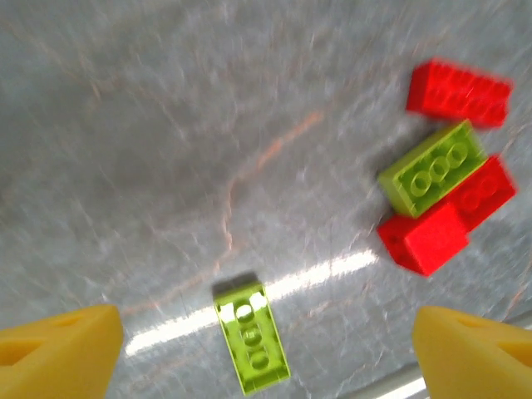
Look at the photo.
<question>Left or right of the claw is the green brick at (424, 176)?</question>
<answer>Confirmed: right.</answer>
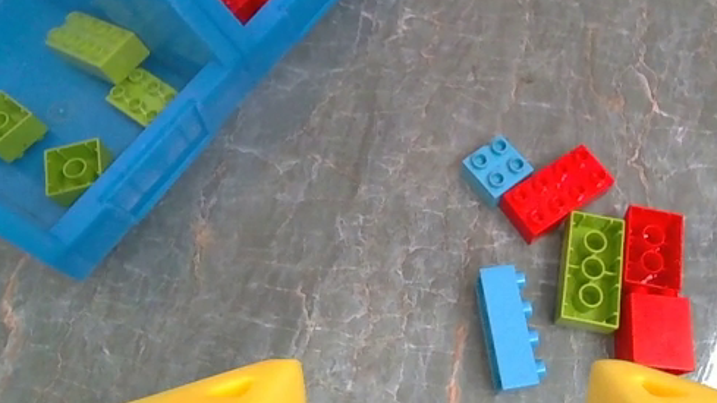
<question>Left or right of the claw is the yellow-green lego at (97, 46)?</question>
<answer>Confirmed: left.</answer>
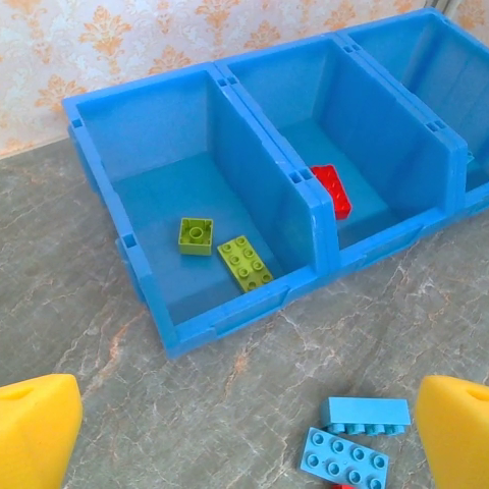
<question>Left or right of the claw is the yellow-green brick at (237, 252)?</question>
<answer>Confirmed: left.</answer>
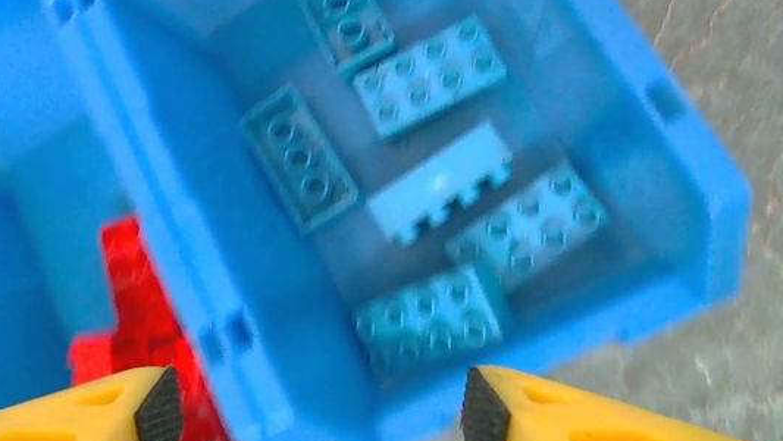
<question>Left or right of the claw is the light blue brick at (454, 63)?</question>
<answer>Confirmed: right.</answer>
